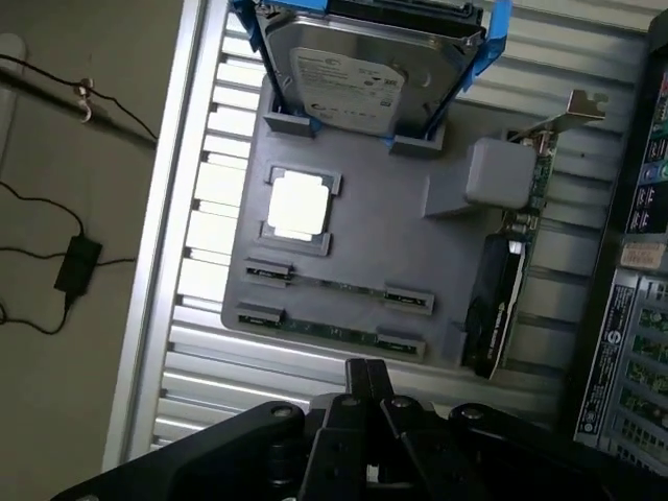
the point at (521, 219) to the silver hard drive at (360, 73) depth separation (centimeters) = 4.2
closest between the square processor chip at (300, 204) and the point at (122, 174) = square processor chip at (300, 204)
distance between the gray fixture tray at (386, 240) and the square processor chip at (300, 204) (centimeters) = 7.3
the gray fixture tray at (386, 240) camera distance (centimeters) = 32.3
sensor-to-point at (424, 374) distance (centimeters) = 33.5
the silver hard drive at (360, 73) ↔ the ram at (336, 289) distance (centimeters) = 16.6
